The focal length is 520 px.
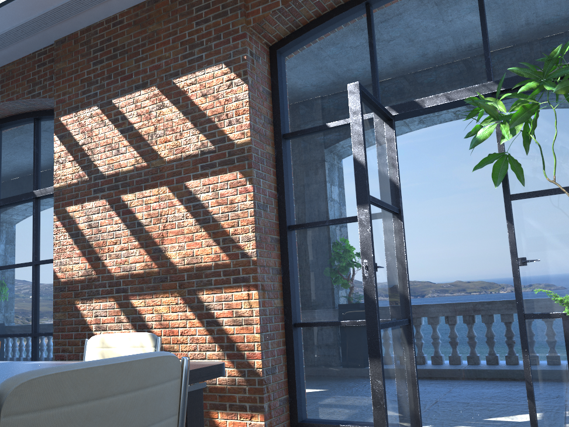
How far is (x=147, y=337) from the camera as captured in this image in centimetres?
266

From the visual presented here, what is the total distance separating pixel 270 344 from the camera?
13.4 feet

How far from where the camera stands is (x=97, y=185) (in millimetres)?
5064

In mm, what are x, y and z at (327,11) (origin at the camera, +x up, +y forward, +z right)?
(1727, 4515, 370)

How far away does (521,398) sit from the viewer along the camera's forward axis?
16.5 feet

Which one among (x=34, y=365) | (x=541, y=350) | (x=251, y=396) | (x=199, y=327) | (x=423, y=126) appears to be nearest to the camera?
(x=34, y=365)

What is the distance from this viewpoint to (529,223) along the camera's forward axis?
3611 millimetres

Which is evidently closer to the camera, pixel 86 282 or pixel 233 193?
pixel 233 193

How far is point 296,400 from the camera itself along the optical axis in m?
4.18

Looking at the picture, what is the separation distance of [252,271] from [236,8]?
7.38ft

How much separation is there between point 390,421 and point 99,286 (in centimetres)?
300

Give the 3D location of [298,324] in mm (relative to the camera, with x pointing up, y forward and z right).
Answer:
(-930, 4313, 117)

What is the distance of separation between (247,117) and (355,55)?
1.06m

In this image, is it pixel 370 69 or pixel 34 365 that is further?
pixel 370 69

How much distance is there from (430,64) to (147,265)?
2920 millimetres

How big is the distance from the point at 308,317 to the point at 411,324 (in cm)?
89

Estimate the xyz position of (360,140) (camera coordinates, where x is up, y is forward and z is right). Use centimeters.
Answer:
(47, 339, 49)

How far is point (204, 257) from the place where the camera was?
4325mm

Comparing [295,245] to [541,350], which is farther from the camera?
[295,245]

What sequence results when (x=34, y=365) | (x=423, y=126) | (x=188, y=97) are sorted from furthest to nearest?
(x=423, y=126)
(x=188, y=97)
(x=34, y=365)

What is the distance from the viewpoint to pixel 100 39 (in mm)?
5302

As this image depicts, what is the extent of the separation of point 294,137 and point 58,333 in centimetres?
301

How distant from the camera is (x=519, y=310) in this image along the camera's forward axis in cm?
353
